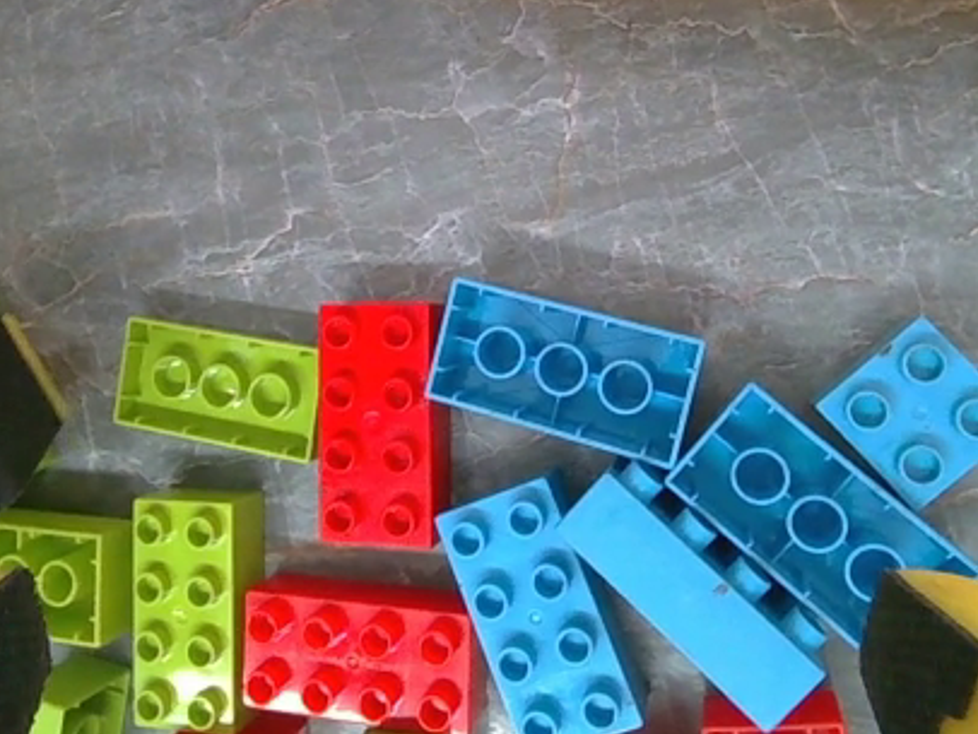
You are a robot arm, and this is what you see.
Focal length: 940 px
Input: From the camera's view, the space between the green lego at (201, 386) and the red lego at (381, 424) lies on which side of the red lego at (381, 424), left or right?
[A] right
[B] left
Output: B
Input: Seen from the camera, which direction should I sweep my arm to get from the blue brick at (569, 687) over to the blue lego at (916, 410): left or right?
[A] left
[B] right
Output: B
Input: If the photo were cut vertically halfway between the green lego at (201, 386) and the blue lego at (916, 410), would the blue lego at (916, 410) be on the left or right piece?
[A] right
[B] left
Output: A
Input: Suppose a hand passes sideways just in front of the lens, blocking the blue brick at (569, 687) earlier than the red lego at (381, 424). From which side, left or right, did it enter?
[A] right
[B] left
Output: A
